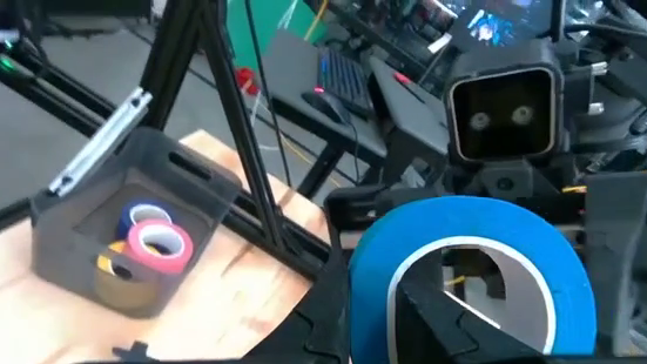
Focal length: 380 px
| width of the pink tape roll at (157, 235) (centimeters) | 6.3 |
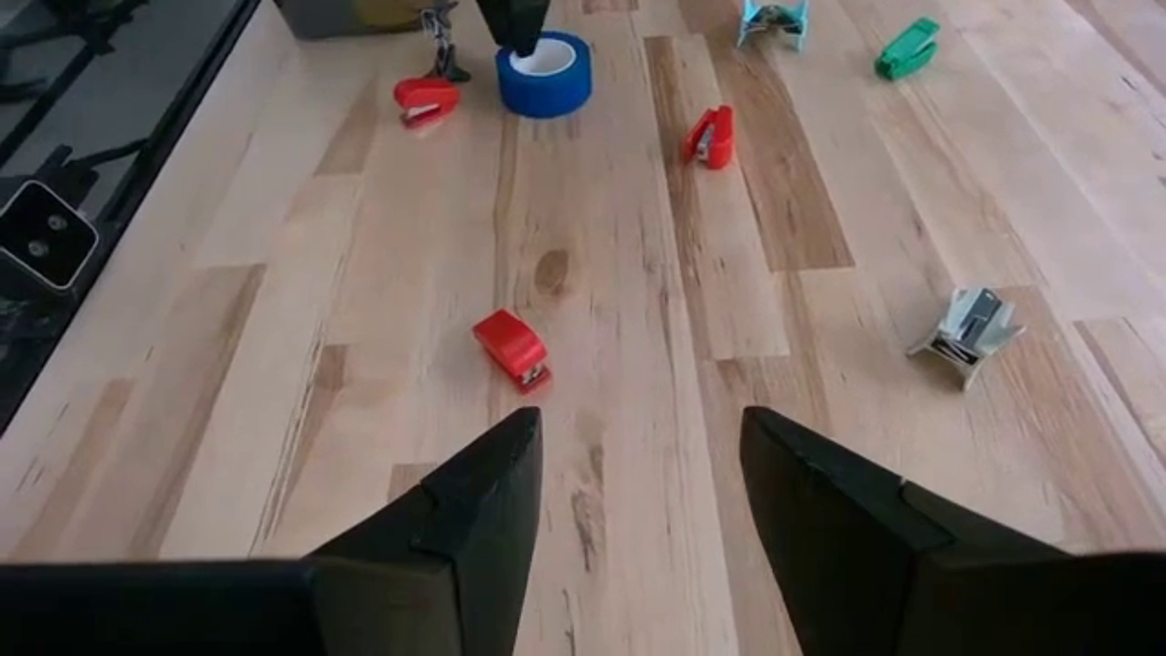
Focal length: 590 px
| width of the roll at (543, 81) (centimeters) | 5.8 |
